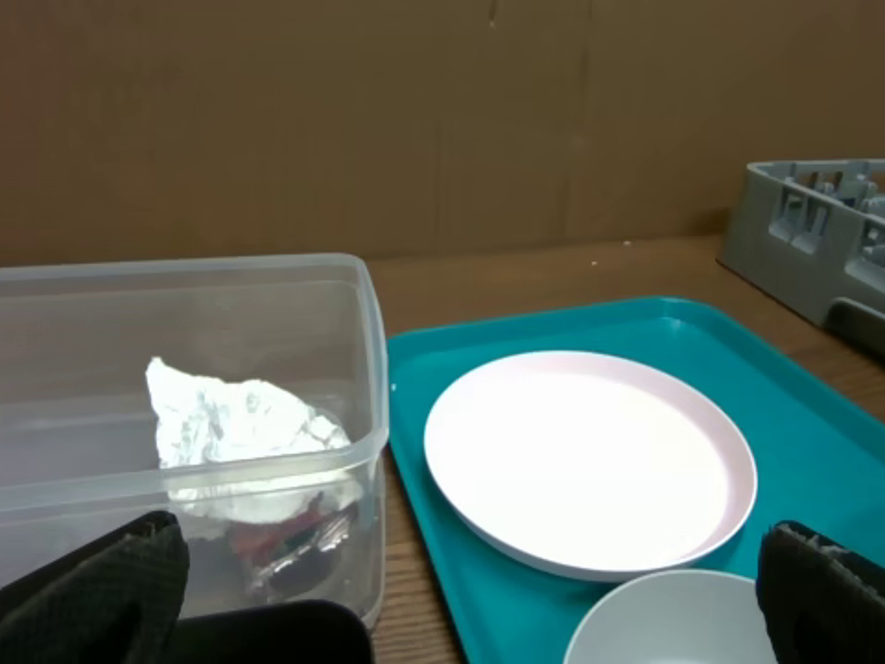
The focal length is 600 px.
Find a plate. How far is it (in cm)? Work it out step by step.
Position in the image: (590, 460)
Edges: (425, 429), (752, 502)
Size in the image = √((752 − 425)² + (502 − 429)²) = 335 px
Physical size ≈ 18.2 cm
Distance from the camera = focal length × physical size ÷ size in the image = 600 × 18.2 ÷ 335 = 32.6 cm
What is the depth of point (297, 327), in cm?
36.8
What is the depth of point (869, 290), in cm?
47.8
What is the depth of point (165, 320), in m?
0.349
